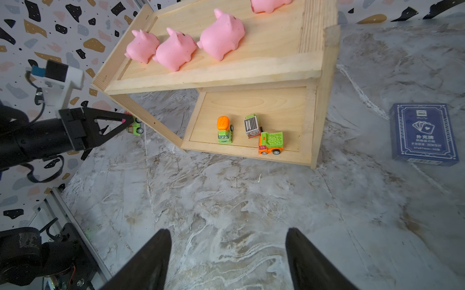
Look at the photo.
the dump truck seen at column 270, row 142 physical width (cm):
4.1
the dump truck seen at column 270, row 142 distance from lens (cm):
28.8
